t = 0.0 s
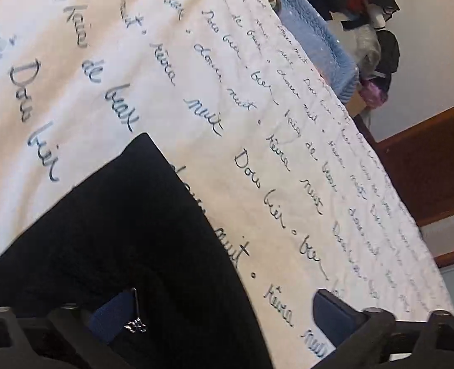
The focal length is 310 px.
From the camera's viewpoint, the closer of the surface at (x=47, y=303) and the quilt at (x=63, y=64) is the surface at (x=47, y=303).
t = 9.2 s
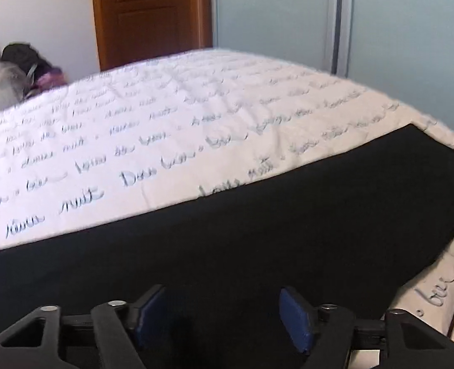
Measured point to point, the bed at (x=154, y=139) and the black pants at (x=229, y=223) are 190 millimetres apart.
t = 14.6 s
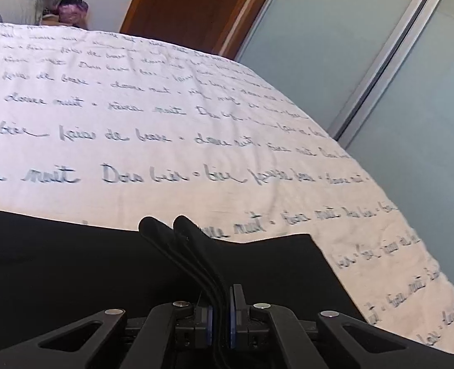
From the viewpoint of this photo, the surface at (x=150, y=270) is 186 millimetres away.
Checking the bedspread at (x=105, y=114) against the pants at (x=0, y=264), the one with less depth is the pants.
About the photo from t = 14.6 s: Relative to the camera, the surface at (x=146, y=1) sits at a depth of 2091 millimetres.
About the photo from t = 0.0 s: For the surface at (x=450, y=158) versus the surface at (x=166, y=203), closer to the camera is the surface at (x=166, y=203).
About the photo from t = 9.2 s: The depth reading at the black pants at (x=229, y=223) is 225 millimetres.
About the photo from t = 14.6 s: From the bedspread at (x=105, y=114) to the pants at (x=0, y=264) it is 228 millimetres.
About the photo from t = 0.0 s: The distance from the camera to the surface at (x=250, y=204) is 272 millimetres.
